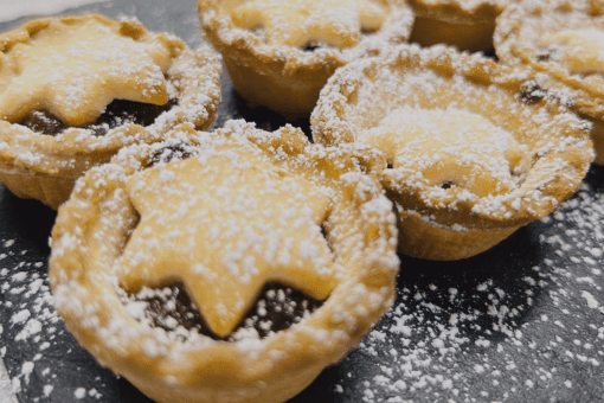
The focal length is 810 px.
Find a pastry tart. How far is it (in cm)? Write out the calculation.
Position in the image: (457, 145)
Edges: (325, 88), (571, 192)
Apparent size = √((571 − 325)² + (192 − 88)²) = 267 px
Physical size ≈ 6.5 cm
Distance from the camera = focal length × physical size ÷ apparent size = 810 × 6.5 ÷ 267 = 19.7 cm
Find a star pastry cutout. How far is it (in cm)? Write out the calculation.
Position in the image: (227, 234)
Edges: (137, 226), (325, 241)
Apparent size = √((325 − 137)² + (241 − 226)²) = 189 px
Physical size ≈ 3.7 cm
Distance from the camera = focal length × physical size ÷ apparent size = 810 × 3.7 ÷ 189 = 15.9 cm
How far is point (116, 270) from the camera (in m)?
0.161
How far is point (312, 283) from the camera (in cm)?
16.0
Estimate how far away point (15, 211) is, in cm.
20.3
